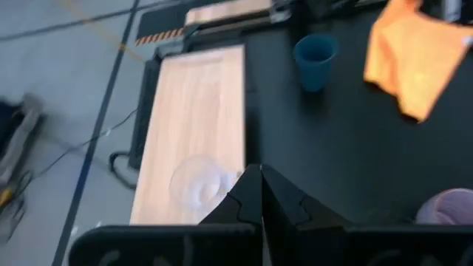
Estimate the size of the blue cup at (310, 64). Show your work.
True size ~ 13.2 cm
Endpoints: (303, 89), (319, 35)
Size in the image = sqrt((319 - 303)**2 + (89 - 35)**2) = 56 px
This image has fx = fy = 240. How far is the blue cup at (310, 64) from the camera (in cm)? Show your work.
Depth = focal length * true size / size in the image = 240 * 13.2 / 56 = 56.6 cm
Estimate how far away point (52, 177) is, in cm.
176.7
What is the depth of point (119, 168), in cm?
154.2
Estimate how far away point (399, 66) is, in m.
0.568
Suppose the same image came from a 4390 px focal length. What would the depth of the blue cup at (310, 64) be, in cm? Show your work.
Depth = focal length * true size / size in the image = 4390 * 13.2 / 56 = 1034.8 cm
